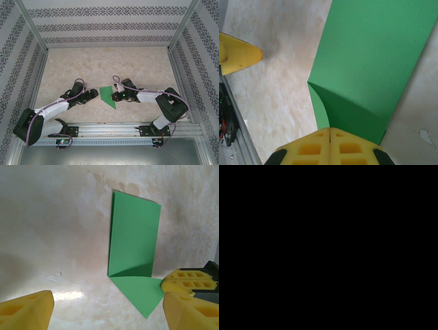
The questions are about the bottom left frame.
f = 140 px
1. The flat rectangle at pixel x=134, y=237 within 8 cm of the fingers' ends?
No.
